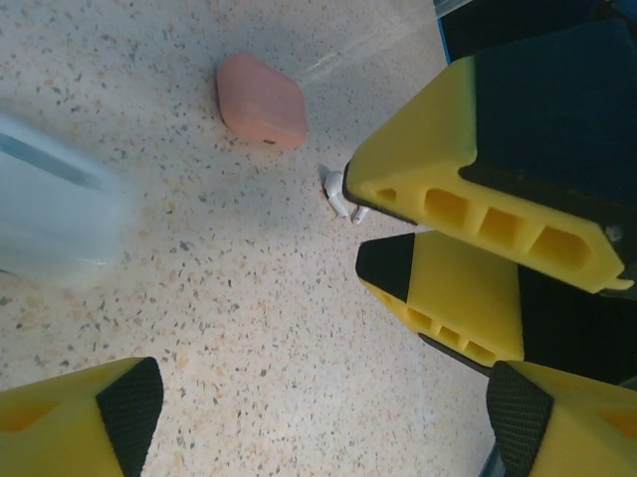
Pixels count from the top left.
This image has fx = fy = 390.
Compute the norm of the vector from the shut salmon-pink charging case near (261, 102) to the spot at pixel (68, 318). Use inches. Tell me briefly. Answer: Looks like 5.3 in.
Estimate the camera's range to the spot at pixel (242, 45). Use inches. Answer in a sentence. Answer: Its depth is about 9.1 in.
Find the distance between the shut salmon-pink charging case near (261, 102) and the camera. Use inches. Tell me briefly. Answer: 8.0 in.
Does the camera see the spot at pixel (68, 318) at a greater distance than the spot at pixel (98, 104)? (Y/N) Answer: N
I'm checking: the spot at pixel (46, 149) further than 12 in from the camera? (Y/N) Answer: N
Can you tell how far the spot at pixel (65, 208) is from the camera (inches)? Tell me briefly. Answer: Around 5.3 in.
